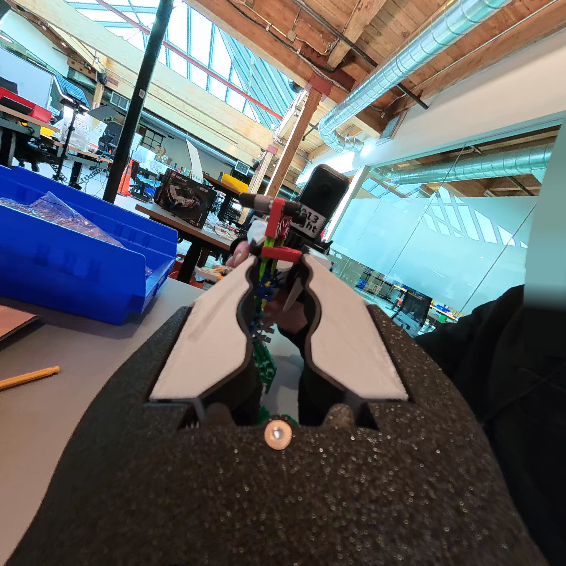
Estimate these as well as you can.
The distance from the camera to the blue bin at (76, 263) is 25.5 centimetres.
A string stretched from the yellow rod at (30, 376) to the blue bin at (76, 263) would measure 11.7 centimetres.
The range from the camera to the point at (446, 358) is 36.5 centimetres.
